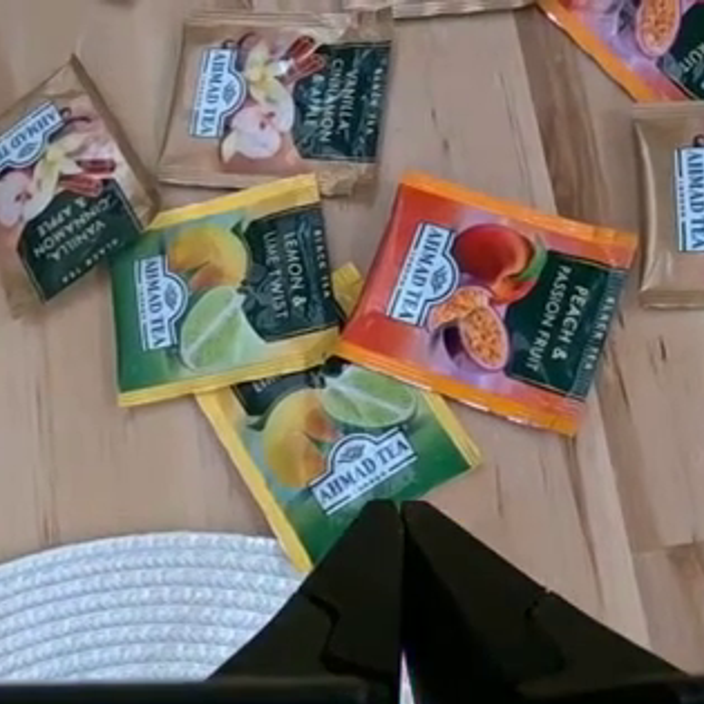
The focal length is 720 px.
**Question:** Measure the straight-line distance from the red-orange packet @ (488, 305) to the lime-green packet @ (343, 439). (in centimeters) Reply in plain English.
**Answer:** ~6.1 centimetres

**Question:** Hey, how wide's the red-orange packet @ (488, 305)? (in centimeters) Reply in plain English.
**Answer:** The red-orange packet @ (488, 305): about 7.3 centimetres.

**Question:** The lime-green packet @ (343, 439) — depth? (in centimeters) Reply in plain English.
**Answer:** Depth: 22.1 centimetres.

